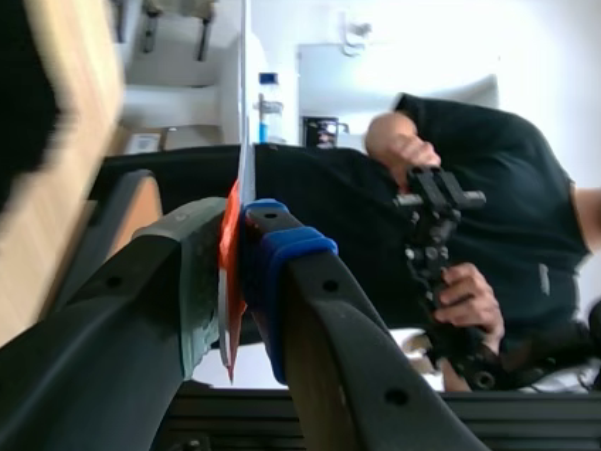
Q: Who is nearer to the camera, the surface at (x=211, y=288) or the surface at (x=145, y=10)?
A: In this photo, of the surface at (x=211, y=288) and the surface at (x=145, y=10), the one closer to the camera is the surface at (x=211, y=288).
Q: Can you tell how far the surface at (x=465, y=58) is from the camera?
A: Along the camera's viewing axis, the surface at (x=465, y=58) is 2.23 meters out.
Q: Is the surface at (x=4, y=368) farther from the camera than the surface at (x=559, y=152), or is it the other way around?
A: Of the surface at (x=4, y=368) and the surface at (x=559, y=152), the more remote from the camera is the surface at (x=559, y=152).
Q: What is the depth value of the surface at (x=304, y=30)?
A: Along the camera's viewing axis, the surface at (x=304, y=30) is 2.26 meters out.
